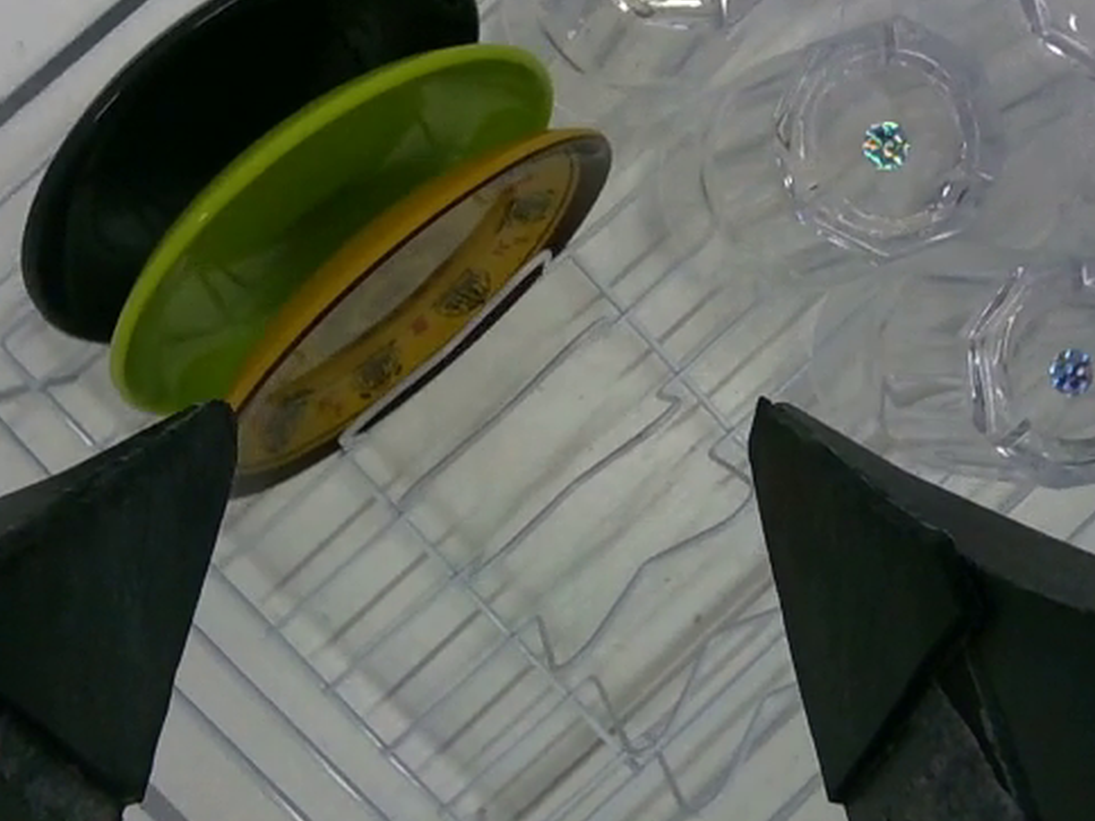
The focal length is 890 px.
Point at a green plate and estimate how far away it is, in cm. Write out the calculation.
Location: (440, 109)
Opposite edges: (114, 374), (504, 47)
Apparent size = sqrt((504 - 114)**2 + (374 - 47)**2) = 509 px
Actual size ~ 12.5 cm
Depth = focal length * actual size / apparent size = 890 * 12.5 / 509 = 21.9 cm
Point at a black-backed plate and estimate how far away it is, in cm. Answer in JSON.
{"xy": [333, 14], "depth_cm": 20.9}
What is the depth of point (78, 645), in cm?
9.6
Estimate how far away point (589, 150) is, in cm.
24.7
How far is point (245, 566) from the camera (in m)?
0.332
